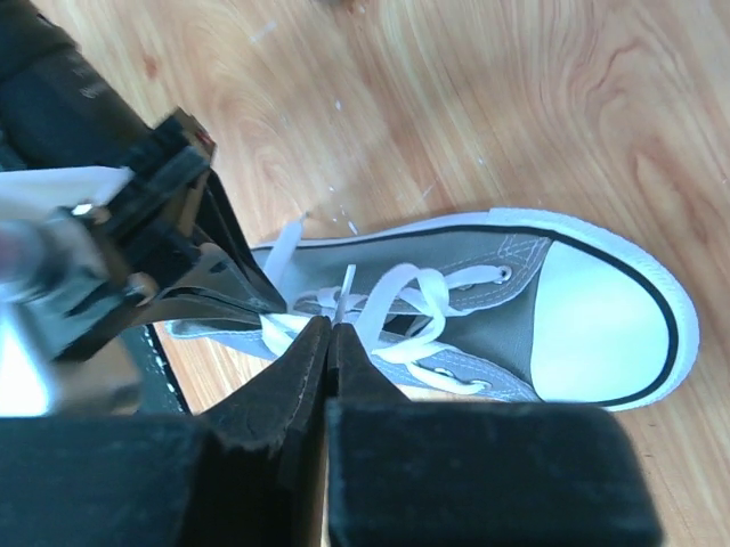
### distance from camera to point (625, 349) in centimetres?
Approximately 19.5 cm.

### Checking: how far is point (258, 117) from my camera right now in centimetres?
Approximately 30.8 cm.

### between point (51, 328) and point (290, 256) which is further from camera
Point (290, 256).

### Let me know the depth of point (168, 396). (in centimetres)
Approximately 40.9 cm.

